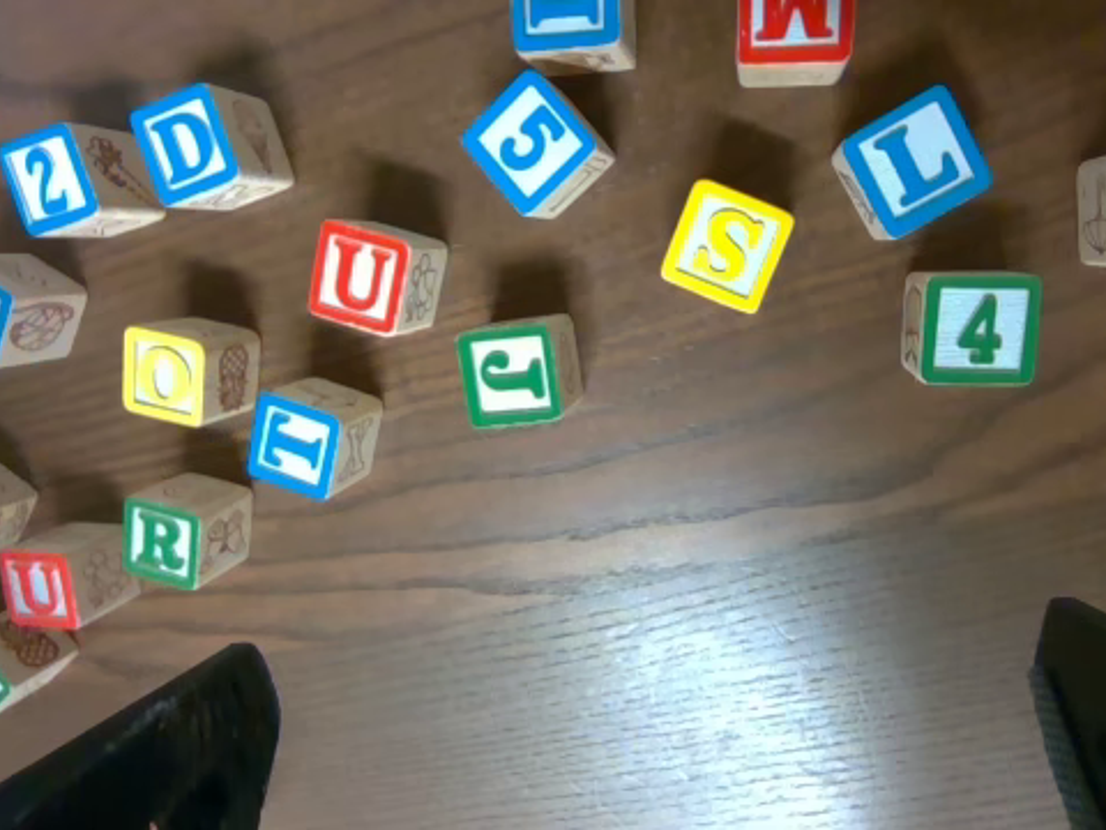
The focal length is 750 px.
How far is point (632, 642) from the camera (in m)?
0.28
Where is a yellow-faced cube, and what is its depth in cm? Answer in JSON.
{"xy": [733, 231], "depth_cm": 20.9}
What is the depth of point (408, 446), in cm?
27.2
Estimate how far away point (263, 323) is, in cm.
27.1
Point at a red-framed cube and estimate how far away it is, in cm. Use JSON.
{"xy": [379, 263], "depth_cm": 22.8}
